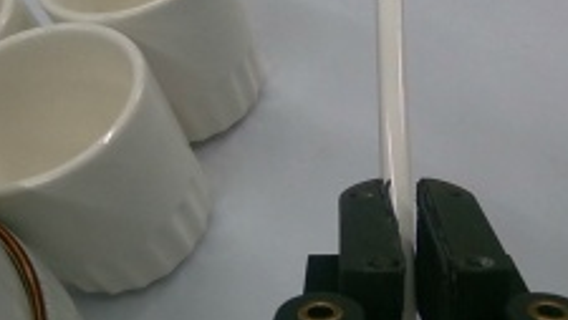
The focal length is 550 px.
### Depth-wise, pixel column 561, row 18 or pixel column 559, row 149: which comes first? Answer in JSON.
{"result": "pixel column 559, row 149"}

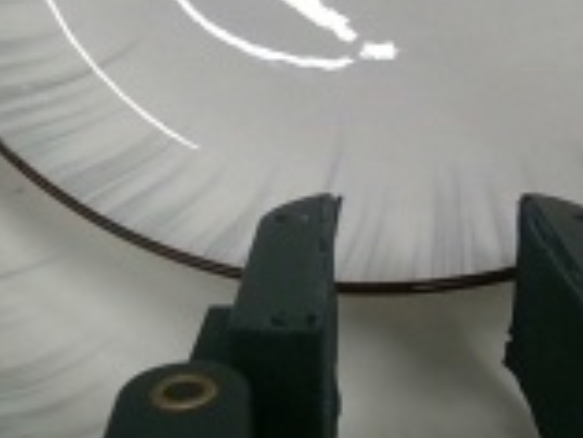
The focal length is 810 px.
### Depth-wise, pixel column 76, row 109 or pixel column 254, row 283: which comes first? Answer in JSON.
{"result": "pixel column 254, row 283"}

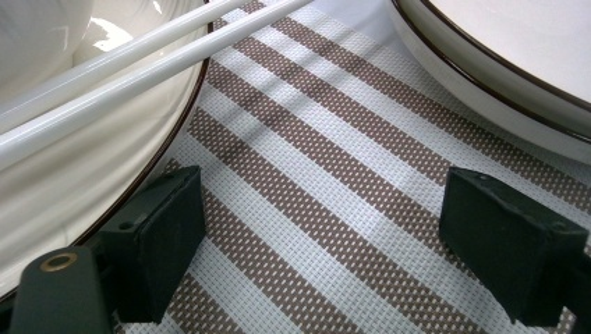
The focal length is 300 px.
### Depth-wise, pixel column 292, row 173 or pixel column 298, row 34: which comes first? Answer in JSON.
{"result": "pixel column 292, row 173"}

